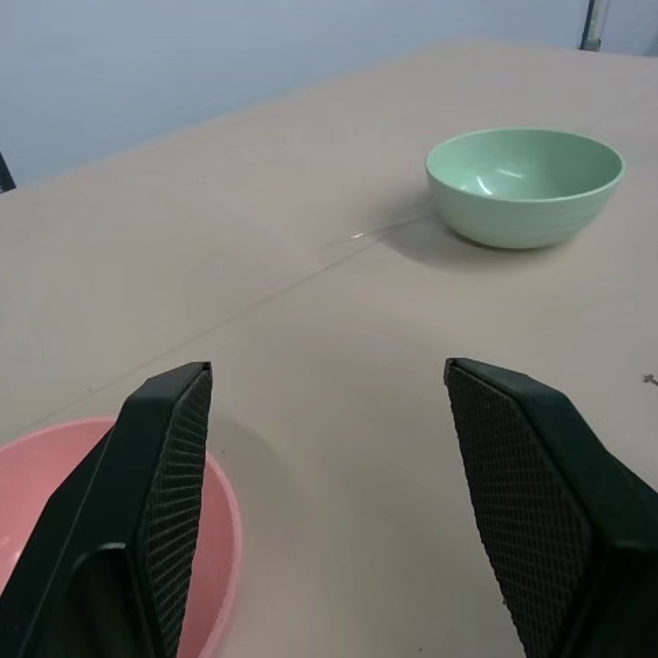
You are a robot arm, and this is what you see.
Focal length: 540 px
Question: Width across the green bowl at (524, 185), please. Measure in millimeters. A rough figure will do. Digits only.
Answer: 114

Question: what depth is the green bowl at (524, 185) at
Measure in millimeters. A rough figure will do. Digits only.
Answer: 426

